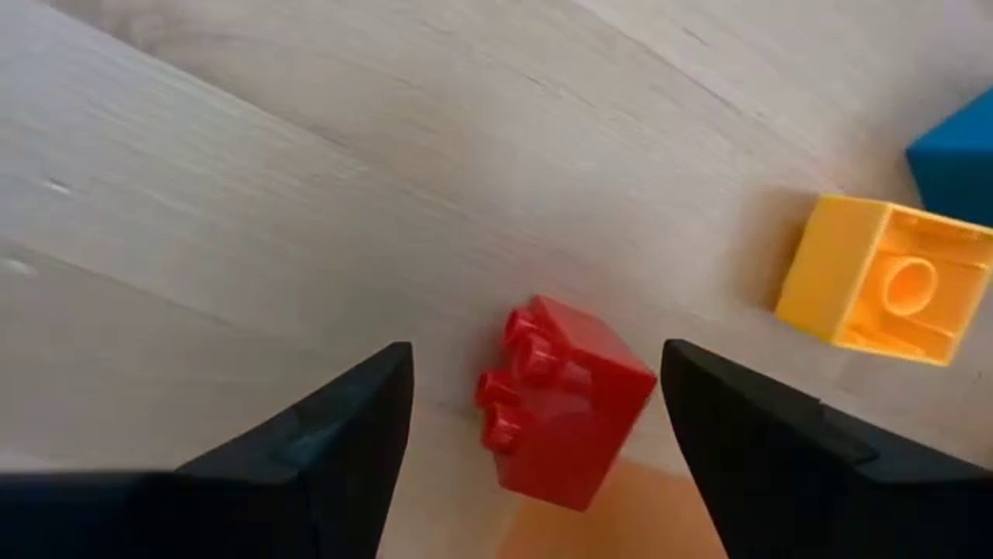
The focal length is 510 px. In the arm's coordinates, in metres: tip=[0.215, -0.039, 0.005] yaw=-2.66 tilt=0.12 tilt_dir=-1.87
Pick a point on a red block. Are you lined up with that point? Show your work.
Red block: pixel (563, 396)
Going straight down, the gripper lands at: (547, 366)
Offset right in the image ≈ 0.001 m
Offset up in the image ≈ 0.000 m
Image right, in the arm's axes = (cos(yaw), sin(yaw)) = (cos(-2.66), sin(-2.66)) = (-0.886, -0.463)
Image up, in the arm's axes = (-sin(yaw), cos(yaw)) = (0.463, -0.886)
Move = offset right * image right + offset up * image up = 0.001 * (-0.886, -0.463) + 0.000 * (0.463, -0.886) = (-0.001, 0.000) m
New position = tip + move = (0.215, -0.039) + (-0.001, 0.000) = (0.214, -0.039) m
Distance to move = sqrt((-0.001)^2 + 0.000^2) = 0.001 m
Lined up (within 0.02 m)? 0.001 < 0.02, so yes
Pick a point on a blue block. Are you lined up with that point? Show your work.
Blue block: pixel (950, 157)
Going straight down, the gripper lands at: (547, 366)
Offset right in the image ≈ 0.095 m
Offset up in the image ≈ 0.043 m
Image right, in the arm's axes = (cos(yaw), sin(yaw)) = (cos(-2.66), sin(-2.66)) = (-0.886, -0.463)
Image up, in the arm's axes = (-sin(yaw), cos(yaw)) = (0.463, -0.886)
Move = offset right * image right + offset up * image up = 0.095 * (-0.886, -0.463) + 0.043 * (0.463, -0.886) = (-0.064, -0.082) m
New position = tip + move = (0.215, -0.039) + (-0.064, -0.082) = (0.151, -0.121) m
Distance to move = sqrt((-0.064)^2 + (-0.082)^2) = 0.104 m
Lined up (within 0.02 m)? 0.104 >= 0.02, so no
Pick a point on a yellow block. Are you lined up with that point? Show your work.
Yellow block: pixel (888, 278)
Going straight down, the gripper lands at: (547, 366)
Offset right in the image ≈ 0.074 m
Offset up in the image ≈ 0.019 m
Image right, in the arm's axes = (cos(yaw), sin(yaw)) = (cos(-2.66), sin(-2.66)) = (-0.886, -0.463)
Image up, in the arm's axes = (-sin(yaw), cos(yaw)) = (0.463, -0.886)
Move = offset right * image right + offset up * image up = 0.074 * (-0.886, -0.463) + 0.019 * (0.463, -0.886) = (-0.057, -0.051) m
New position = tip + move = (0.215, -0.039) + (-0.057, -0.051) = (0.158, -0.090) m
Distance to move = sqrt((-0.057)^2 + (-0.051)^2) = 0.076 m
Lined up (within 0.02 m)? 0.076 >= 0.02, so no
